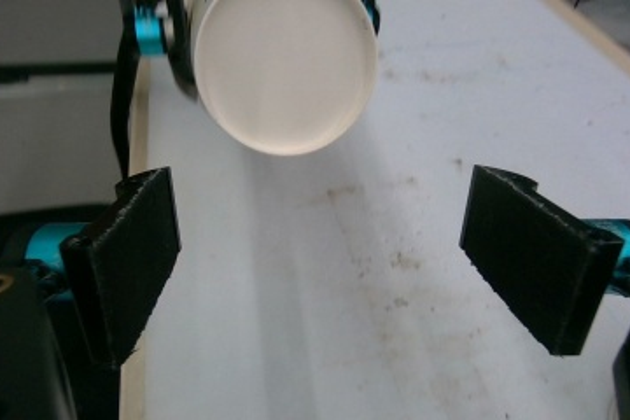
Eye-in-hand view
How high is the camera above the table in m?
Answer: 0.237
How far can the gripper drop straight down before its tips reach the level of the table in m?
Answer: 0.142
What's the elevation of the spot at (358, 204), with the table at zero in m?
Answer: 0.000
